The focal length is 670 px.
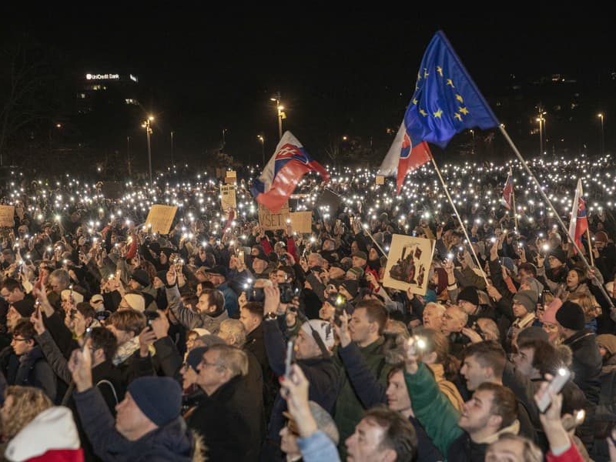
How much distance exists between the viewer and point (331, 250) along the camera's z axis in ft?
46.2

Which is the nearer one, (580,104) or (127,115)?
(127,115)

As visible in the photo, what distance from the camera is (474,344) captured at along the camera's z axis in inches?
181

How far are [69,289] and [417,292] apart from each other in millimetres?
4679

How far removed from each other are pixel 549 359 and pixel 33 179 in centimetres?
4289

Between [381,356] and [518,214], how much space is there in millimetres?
15493

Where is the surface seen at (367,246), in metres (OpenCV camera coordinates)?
(1.27, 0.32, 14.29)

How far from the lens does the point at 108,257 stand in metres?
12.3

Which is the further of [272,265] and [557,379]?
[272,265]

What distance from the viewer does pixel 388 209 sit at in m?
25.3

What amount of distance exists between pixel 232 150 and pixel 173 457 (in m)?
63.4

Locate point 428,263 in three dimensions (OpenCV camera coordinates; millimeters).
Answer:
(1536, 417, 8594)

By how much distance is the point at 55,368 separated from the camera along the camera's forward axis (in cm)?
536

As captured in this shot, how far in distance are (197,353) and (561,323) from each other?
3264mm

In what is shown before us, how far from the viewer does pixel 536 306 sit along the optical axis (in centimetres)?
733

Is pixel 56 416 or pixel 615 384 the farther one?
pixel 615 384

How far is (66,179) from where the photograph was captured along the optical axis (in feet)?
155

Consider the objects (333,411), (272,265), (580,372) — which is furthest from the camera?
(272,265)

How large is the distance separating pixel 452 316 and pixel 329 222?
13300 mm

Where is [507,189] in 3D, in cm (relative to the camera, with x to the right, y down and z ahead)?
(497, -103, 1688)

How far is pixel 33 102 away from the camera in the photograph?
39223 millimetres

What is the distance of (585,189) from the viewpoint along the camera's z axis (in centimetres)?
3015

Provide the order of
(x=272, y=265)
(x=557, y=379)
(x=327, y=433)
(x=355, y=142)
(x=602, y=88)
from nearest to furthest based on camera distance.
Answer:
1. (x=557, y=379)
2. (x=327, y=433)
3. (x=272, y=265)
4. (x=355, y=142)
5. (x=602, y=88)
